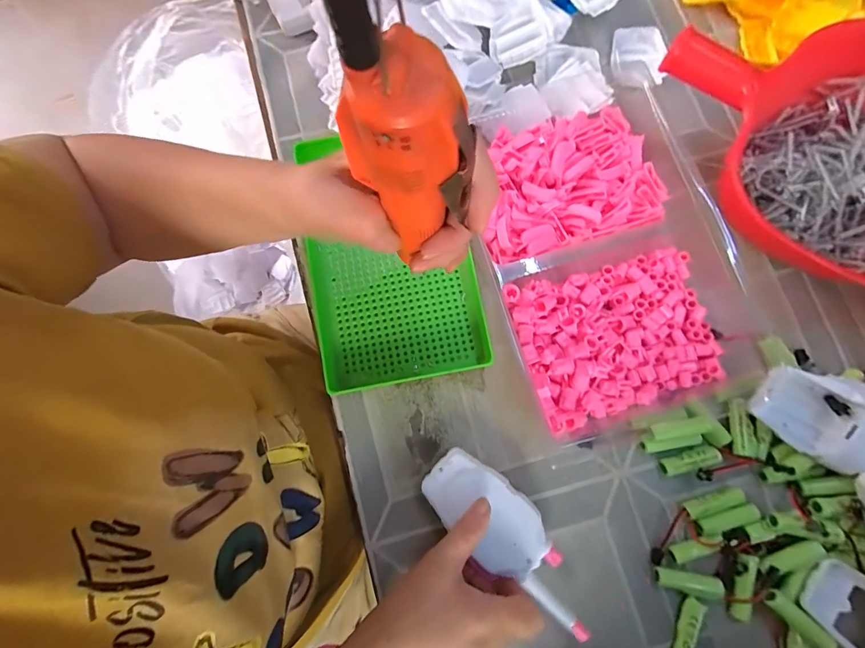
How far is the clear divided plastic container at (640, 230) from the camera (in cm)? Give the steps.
Endpoints: (484, 237), (735, 239)
Actual span: about 24.0 cm
Apparent span = sqrt((735 - 484)^2 + (239 - 237)^2) = 251 px
Focal length: about 380 px
Depth = focal length * actual span / apparent span = 380 * 24.0 / 251 = 36.3 cm
